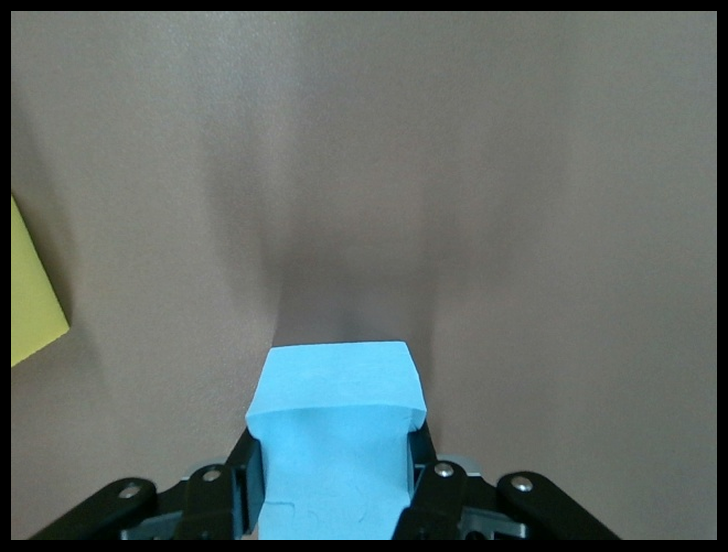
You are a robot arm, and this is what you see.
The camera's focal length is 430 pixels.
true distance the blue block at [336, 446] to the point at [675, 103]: 19 cm
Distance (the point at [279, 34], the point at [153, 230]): 9 cm
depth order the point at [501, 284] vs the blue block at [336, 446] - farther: The point at [501, 284]
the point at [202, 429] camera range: 19 cm
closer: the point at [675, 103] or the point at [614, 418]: The point at [675, 103]
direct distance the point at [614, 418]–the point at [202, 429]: 20 cm
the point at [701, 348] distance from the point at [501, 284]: 11 cm
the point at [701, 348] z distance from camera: 21 cm
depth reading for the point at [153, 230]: 17 cm
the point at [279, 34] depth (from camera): 16 cm
